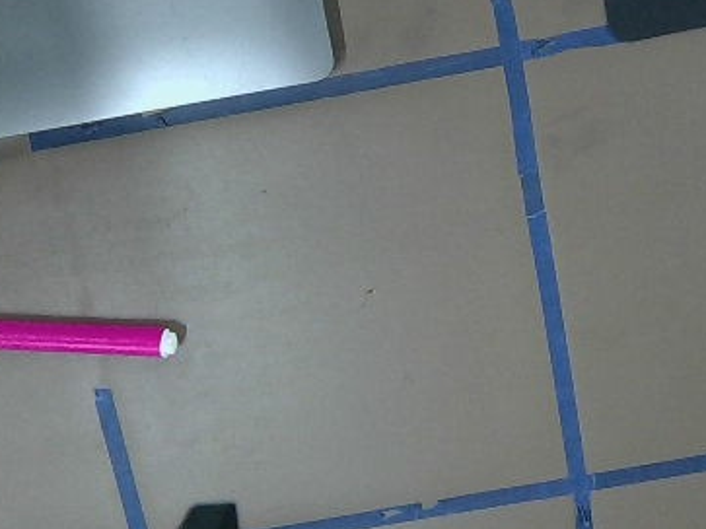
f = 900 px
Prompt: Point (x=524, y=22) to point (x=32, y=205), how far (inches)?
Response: 10.7 in

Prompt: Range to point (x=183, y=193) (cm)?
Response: 47.9 cm

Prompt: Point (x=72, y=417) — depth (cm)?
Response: 51.8 cm

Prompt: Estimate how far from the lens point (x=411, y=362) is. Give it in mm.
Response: 492 mm

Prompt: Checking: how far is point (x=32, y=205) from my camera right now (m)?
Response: 0.488 m

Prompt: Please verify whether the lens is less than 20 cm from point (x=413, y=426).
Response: no

